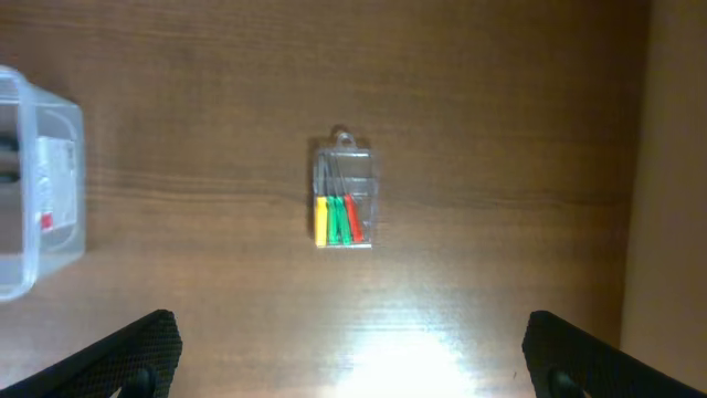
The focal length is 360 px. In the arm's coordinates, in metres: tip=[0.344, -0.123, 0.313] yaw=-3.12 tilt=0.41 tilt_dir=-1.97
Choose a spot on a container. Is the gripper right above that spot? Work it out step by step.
Container: pixel (42, 206)
Going straight down, the gripper lands at: (303, 212)
Offset right in the picture ≈ -0.220 m
Offset up in the picture ≈ 0.016 m
Picture right, in the arm's axes = (cos(yaw), sin(yaw)) = (cos(-3.12), sin(-3.12)) = (-1.000, -0.022)
Picture up, in the arm's axes = (-sin(yaw), cos(yaw)) = (0.022, -1.000)
Move = offset right * picture right + offset up * picture up = -0.220 * (-1.000, -0.022) + 0.016 * (0.022, -1.000) = (0.220, -0.011) m
Target = tip + move = (0.344, -0.123) + (0.220, -0.011) = (0.564, -0.134) m
Length of the move = sqrt(0.220^2 + (-0.011)^2) = 0.220 m
Lined up (within 0.02 m)? 0.220 >= 0.02, so no
